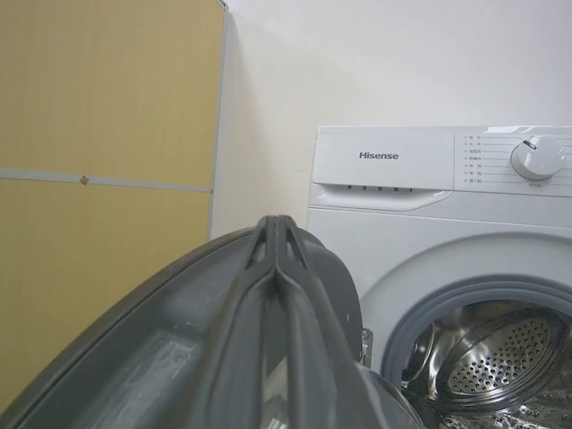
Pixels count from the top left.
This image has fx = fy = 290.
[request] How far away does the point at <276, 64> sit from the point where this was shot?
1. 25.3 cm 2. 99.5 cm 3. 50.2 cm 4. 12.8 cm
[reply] 2
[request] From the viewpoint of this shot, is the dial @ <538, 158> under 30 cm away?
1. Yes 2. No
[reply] 2
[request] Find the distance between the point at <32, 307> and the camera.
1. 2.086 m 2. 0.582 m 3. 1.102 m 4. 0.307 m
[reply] 2
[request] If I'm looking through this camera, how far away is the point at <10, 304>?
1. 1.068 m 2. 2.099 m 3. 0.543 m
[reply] 3
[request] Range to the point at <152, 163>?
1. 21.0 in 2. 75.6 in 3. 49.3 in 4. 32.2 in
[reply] 4
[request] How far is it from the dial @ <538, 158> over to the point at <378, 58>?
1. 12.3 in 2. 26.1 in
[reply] 2
